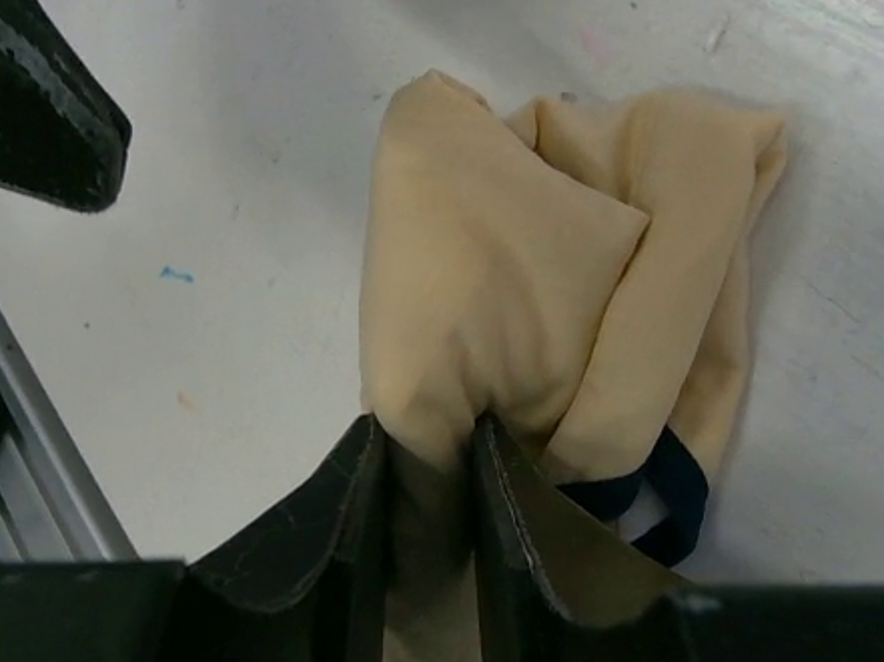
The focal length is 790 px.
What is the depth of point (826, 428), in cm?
12.3
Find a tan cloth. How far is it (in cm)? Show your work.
Position in the image: (554, 285)
Opposite edges: (364, 395), (731, 430)
Span in the image = sqrt((731 - 364)^2 + (430 - 395)^2) = 369 px
True span ≈ 6.1 cm
Depth = focal length * true span / span in the image = 790 * 6.1 / 369 = 13.1 cm
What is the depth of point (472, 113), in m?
0.128
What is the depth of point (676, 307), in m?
0.123
